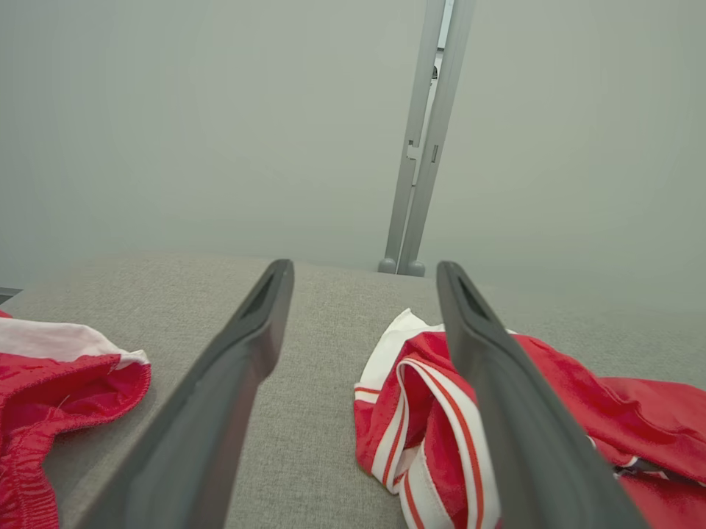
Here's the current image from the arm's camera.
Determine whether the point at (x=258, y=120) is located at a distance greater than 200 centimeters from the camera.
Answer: No.
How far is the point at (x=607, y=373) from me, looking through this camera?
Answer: Its depth is about 33.8 centimeters.
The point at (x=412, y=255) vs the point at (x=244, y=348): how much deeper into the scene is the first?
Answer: 74.2 centimeters, approximately.
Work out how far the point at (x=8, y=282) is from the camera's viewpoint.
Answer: It's about 82.3 centimeters away.
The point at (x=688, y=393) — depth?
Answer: I'd estimate 27.3 centimeters.
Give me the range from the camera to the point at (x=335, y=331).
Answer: Estimated at 34.5 centimeters.
